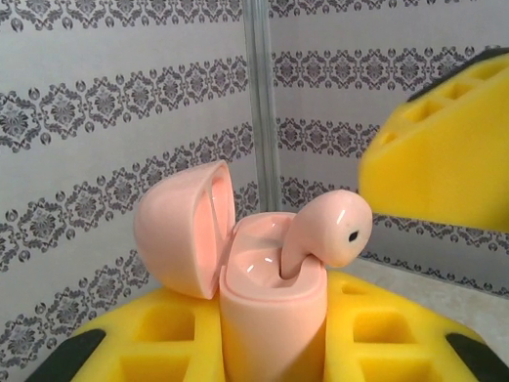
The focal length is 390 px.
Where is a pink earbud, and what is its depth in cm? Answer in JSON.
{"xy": [329, 231], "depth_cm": 7.6}
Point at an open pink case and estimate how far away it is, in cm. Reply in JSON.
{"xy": [269, 299], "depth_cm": 6.3}
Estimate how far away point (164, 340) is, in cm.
7.2
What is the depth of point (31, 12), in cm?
44.6
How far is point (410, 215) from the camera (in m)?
0.109
